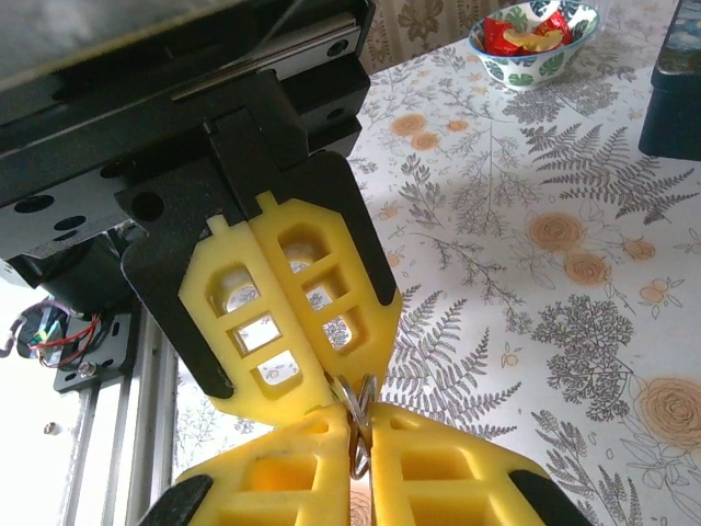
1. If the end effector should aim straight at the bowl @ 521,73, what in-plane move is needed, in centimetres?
16.9 cm to the right and 6.3 cm up
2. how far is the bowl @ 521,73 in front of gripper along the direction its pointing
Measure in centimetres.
39.1 cm
